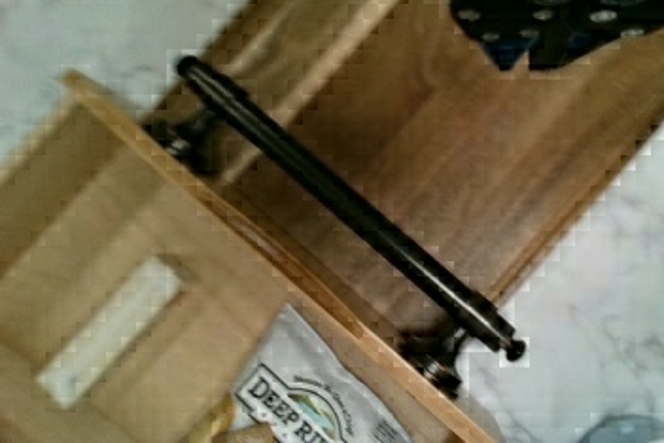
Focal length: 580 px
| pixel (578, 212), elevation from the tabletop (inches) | 1 |
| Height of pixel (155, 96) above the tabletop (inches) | 0 |
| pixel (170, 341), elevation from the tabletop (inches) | 1 |
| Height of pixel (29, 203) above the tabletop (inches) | 3 |
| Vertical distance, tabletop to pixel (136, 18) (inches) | 0 |
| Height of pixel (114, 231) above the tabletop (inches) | 1 |
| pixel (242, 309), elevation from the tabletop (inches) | 1 |
